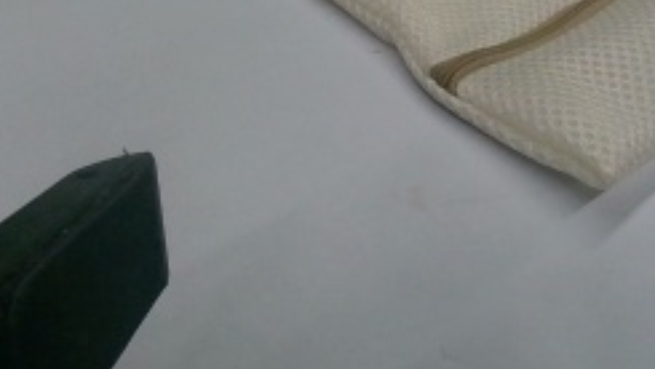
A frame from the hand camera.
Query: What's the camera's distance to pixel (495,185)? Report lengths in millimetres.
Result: The camera is 180 millimetres from pixel (495,185).
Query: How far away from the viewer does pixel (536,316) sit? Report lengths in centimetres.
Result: Maybe 15.2 centimetres.
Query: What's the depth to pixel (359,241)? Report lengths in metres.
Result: It's about 0.168 metres away.
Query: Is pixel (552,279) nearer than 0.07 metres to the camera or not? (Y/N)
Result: N
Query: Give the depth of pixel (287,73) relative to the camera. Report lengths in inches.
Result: Estimated at 8.4 inches.
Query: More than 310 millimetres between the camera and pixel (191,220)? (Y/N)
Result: N
